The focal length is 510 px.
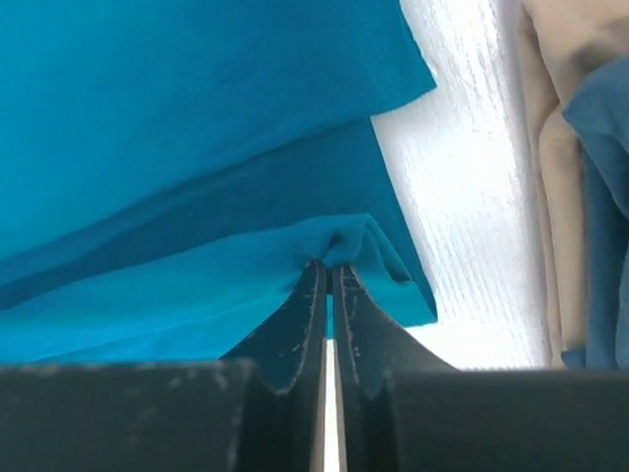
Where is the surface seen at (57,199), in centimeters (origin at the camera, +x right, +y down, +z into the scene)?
(-11.9, -1.7, 23.9)

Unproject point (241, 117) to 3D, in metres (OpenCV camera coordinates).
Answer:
(-0.029, -0.048, 0.205)

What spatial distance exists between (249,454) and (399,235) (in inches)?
7.19

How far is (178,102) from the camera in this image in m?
0.208

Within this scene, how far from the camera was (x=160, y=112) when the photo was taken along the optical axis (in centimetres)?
21.2

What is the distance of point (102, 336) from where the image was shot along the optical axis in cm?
26.3

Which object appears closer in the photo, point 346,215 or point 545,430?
point 545,430

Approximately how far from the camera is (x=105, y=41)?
198 mm

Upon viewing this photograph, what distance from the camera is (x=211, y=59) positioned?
19.6 cm

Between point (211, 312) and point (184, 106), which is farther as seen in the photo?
point (211, 312)

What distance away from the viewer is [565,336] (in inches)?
7.58

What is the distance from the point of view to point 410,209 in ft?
0.681

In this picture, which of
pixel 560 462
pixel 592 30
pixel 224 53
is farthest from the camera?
pixel 224 53

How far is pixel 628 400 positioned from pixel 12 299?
0.298m

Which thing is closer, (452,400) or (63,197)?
(452,400)

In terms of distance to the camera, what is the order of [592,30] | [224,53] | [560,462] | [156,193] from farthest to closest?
[156,193] → [224,53] → [592,30] → [560,462]

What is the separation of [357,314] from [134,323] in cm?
18.3

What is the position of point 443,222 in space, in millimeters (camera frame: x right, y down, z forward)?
(53, -6, 207)

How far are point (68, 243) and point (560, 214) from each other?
0.220 metres

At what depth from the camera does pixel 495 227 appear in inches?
8.04

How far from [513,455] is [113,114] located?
218 millimetres

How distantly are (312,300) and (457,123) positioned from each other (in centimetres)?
10.9

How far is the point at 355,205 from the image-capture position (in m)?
0.214
